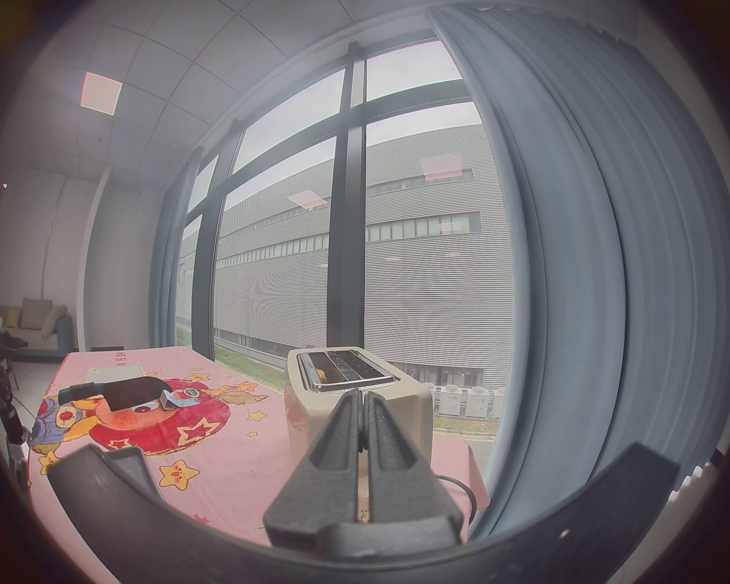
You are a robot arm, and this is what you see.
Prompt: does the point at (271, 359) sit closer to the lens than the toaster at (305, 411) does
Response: nope

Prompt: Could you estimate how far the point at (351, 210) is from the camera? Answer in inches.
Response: 29.1

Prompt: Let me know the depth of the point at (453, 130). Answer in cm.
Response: 63.0

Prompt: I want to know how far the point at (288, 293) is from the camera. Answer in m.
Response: 0.980

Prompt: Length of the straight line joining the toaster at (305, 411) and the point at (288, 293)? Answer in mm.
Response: 930

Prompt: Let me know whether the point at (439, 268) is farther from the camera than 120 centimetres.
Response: nope

